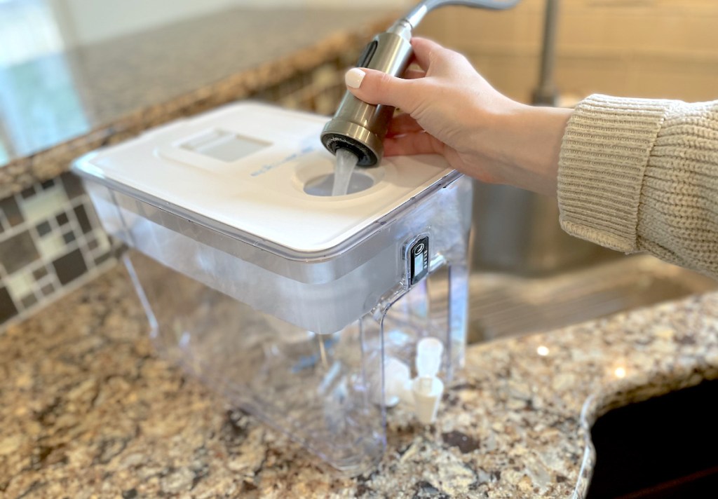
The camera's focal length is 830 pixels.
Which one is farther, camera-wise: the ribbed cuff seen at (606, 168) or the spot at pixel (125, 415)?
The more distant is the spot at pixel (125, 415).
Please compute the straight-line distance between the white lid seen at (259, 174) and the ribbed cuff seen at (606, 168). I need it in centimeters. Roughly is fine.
About 22 cm.
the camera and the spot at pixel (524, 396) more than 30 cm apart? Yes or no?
yes
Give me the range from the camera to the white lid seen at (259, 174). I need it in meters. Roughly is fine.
The camera is 0.56 m from the white lid seen at (259, 174).
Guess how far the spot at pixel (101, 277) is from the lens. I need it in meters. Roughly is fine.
0.79 m, roughly.
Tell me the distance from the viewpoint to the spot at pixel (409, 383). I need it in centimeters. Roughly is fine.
Depth: 60 cm.
